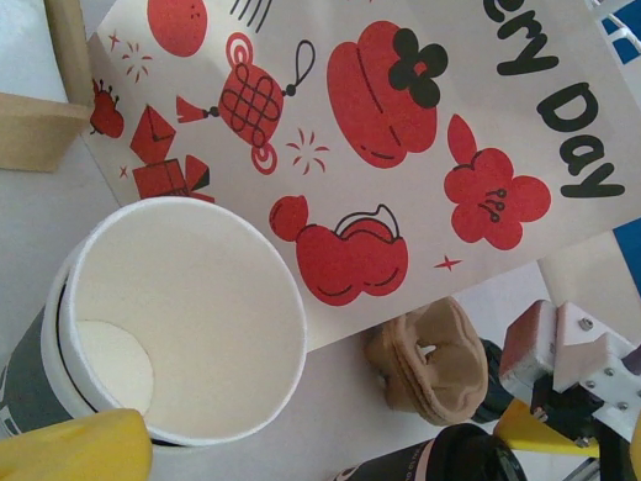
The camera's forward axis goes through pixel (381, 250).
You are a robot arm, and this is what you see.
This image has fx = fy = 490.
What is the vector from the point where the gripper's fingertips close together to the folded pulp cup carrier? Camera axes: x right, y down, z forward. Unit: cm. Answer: (4.8, 6.0, 34.4)
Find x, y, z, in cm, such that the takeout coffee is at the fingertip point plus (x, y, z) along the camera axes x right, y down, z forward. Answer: (-10.0, -0.5, 13.4)
